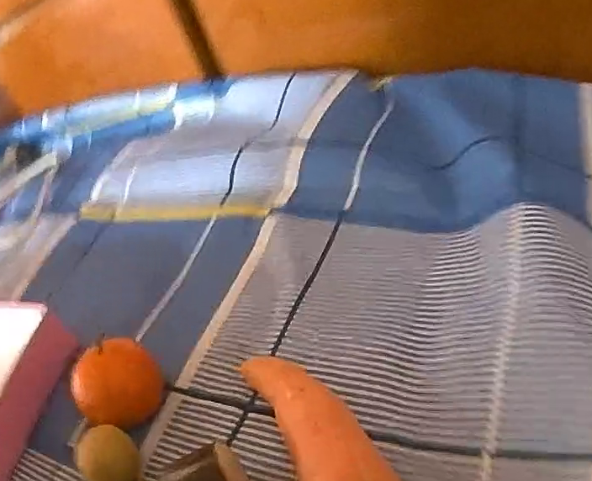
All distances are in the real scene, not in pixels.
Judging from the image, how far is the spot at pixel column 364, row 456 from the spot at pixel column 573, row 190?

Straight line: 16 cm.

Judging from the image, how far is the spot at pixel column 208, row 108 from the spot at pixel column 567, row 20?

Straight line: 28 cm.

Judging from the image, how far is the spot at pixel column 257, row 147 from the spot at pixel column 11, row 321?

Straight line: 17 cm.

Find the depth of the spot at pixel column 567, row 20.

I'd say 28 cm.

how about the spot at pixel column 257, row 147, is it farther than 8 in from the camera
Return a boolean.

true

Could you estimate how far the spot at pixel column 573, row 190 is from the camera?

Around 22 cm.

